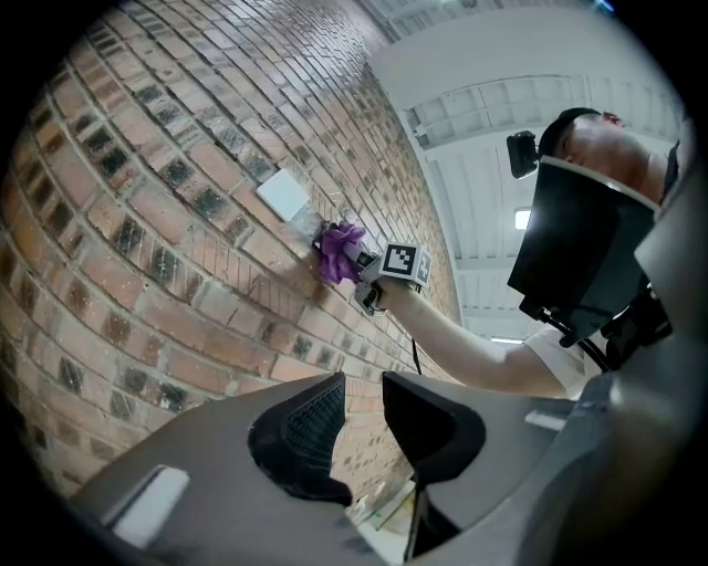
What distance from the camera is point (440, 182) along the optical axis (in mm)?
1347

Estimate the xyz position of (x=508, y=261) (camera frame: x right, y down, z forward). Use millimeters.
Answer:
(1863, -267, 1620)

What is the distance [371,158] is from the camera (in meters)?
0.553

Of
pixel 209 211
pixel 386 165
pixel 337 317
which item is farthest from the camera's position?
pixel 386 165

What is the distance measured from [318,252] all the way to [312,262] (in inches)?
1.16

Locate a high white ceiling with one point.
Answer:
(487, 134)

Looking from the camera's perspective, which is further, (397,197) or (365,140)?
(397,197)

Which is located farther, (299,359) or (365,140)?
(365,140)

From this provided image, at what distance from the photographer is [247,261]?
269 millimetres

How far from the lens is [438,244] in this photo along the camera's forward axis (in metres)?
1.231

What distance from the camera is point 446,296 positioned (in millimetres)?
1428

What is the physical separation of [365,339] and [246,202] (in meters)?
0.490

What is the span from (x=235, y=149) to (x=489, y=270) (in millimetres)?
2434

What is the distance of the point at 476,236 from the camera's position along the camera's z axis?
5.354 feet

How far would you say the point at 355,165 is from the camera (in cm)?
48.8

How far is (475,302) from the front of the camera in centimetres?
251.8

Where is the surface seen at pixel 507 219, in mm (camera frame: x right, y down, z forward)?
(1535, -650, 1293)

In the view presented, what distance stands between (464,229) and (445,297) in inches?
34.87
